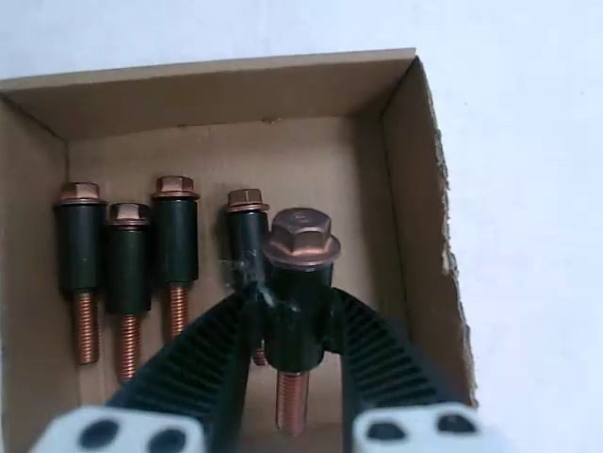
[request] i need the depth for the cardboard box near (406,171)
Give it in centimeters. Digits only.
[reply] 17.7
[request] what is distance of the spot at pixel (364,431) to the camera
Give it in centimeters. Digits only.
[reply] 7.5
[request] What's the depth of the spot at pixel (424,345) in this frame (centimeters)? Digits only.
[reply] 17.7
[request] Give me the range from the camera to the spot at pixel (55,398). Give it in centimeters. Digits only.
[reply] 16.2
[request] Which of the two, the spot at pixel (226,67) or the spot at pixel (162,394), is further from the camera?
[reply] spot at pixel (226,67)
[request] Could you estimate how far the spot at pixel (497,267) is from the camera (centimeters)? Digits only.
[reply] 19.9
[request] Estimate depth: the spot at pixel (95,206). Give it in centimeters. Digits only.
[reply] 17.3
